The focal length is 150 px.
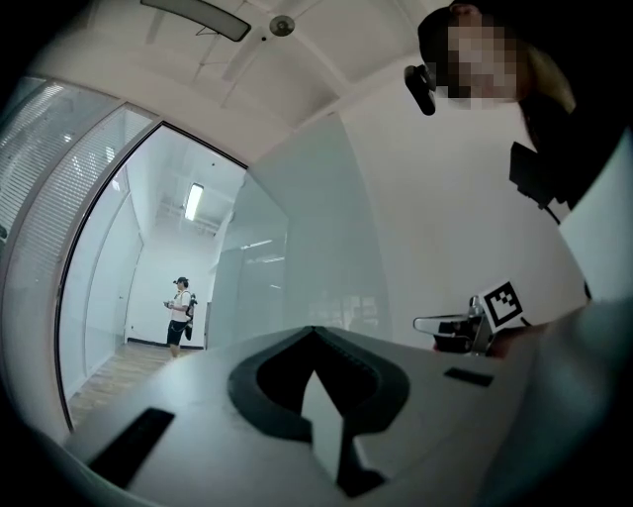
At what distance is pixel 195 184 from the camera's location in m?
1.903

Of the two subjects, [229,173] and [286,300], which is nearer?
[286,300]

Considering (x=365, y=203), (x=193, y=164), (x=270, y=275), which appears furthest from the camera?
(x=193, y=164)

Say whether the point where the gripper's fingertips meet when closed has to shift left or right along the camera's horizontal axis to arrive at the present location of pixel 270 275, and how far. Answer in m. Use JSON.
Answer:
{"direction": "left", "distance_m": 0.186}

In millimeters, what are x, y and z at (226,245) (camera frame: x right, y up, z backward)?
(-564, 52, -868)

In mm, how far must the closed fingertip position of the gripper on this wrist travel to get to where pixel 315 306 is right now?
343

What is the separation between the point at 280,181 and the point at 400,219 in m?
0.657

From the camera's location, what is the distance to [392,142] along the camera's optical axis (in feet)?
1.807

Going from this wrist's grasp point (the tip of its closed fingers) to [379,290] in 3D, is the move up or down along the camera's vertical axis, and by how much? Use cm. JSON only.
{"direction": "down", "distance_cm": 4.5}

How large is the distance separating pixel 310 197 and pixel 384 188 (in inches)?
11.63

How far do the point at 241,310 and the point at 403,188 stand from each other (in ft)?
2.671

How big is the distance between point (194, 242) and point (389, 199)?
15.296 ft

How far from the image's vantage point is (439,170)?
402 millimetres

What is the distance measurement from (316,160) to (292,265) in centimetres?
53.2

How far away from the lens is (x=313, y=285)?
0.462 m

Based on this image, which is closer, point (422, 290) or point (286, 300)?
point (422, 290)

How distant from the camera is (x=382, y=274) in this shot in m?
0.375

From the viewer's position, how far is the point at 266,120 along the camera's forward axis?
4.926 feet

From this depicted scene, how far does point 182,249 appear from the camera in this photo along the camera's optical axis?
3.155 meters

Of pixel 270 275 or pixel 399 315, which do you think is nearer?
pixel 399 315

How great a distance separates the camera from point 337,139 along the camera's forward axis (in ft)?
2.125

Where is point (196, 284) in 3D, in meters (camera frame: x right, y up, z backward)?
(-3.159, -0.837, -3.295)

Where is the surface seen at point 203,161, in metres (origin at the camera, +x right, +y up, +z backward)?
(-2.153, 1.756, -2.192)

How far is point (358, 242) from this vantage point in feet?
1.428

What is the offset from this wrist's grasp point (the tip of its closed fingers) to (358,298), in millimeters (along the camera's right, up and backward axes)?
(109, -70, -276)

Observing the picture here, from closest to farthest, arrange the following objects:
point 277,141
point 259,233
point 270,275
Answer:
point 270,275, point 259,233, point 277,141

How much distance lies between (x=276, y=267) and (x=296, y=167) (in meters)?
0.560
